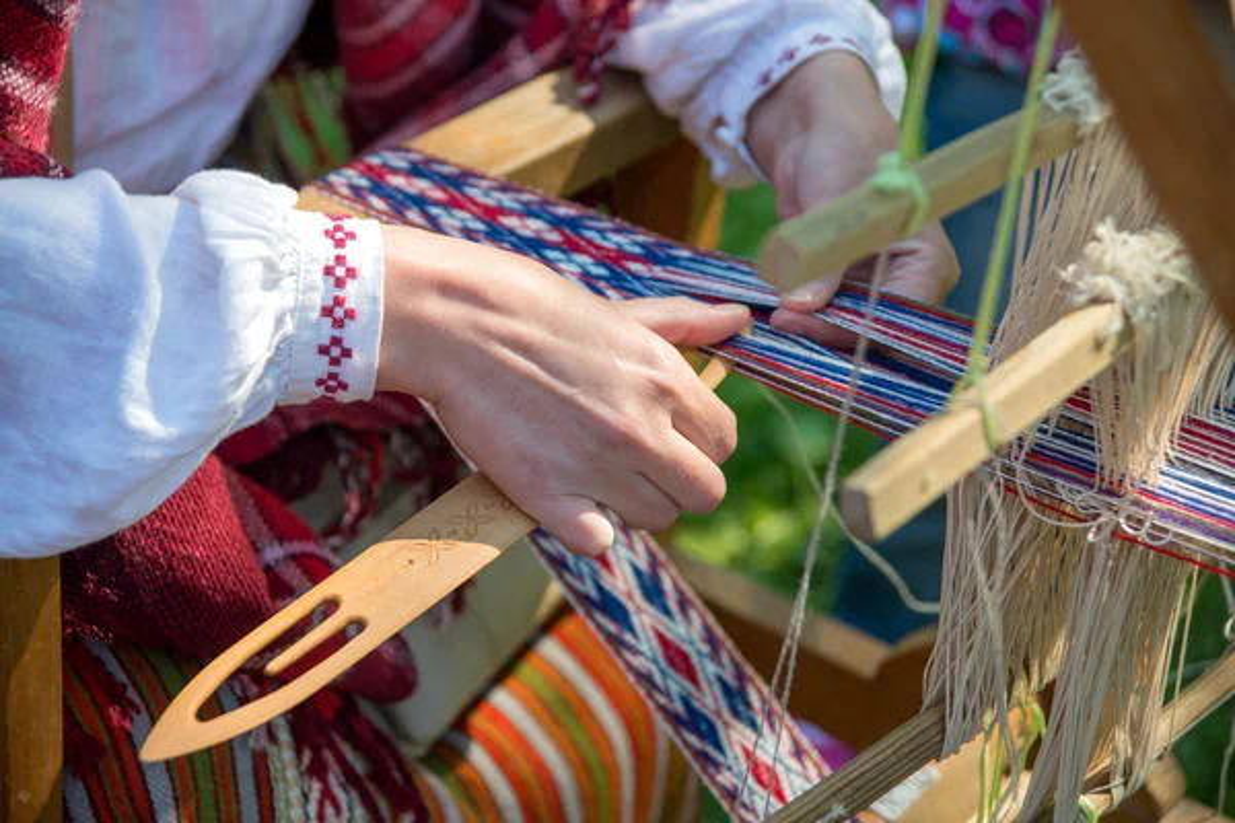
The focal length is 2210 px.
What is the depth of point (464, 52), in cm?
120.8
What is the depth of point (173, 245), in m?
0.812
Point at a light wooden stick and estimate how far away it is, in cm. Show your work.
Location: (359, 605)
Opposite edges: (145, 758), (721, 359)
Apparent size = sqrt((721 - 145)^2 + (758 - 359)^2) = 701 px
True size ≈ 26.2 cm
Depth = focal length * true size / apparent size = 2210 * 26.2 / 701 = 82.6 cm
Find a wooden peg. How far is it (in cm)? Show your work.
Location: (892, 215)
Opposite edges: (760, 272), (1073, 120)
Apparent size = sqrt((1073 - 760)^2 + (272 - 120)^2) = 348 px
True size ≈ 10.9 cm
Depth = focal length * true size / apparent size = 2210 * 10.9 / 348 = 69.2 cm
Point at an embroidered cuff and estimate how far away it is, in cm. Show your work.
Location: (334, 307)
Opposite edges: (334, 402), (338, 215)
Apparent size = sqrt((338 - 334)^2 + (402 - 215)^2) = 187 px
True size ≈ 7.1 cm
Depth = focal length * true size / apparent size = 2210 * 7.1 / 187 = 83.9 cm
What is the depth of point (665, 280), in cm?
101.5
